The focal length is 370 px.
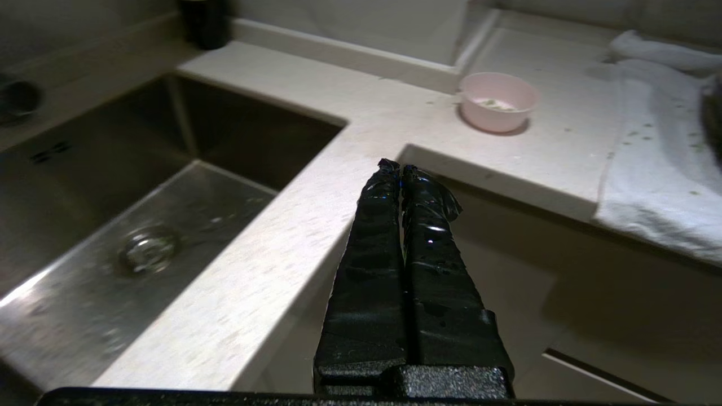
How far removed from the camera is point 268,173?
75.7 cm

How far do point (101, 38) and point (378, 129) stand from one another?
55.1 centimetres

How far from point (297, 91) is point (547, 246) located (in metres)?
0.488

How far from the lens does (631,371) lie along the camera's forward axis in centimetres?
67.1

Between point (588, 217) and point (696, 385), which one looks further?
point (696, 385)

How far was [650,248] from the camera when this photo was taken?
496mm

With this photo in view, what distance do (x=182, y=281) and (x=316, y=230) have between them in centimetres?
33.0

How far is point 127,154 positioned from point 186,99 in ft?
0.508

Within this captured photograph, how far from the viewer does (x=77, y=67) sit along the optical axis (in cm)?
63.8

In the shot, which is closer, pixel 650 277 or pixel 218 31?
pixel 650 277

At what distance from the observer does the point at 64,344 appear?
20.92 inches

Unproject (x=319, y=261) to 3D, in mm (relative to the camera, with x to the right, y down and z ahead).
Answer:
(-45, 54, 385)

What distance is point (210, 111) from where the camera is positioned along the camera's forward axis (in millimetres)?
727

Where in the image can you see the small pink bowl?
(497, 101)

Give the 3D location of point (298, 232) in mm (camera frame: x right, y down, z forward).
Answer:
(-73, 24, 413)

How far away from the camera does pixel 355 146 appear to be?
53.2 centimetres

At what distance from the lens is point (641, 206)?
45.6cm

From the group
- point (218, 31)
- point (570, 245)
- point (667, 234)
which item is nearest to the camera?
point (667, 234)

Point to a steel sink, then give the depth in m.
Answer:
[152,225], 0.688 m
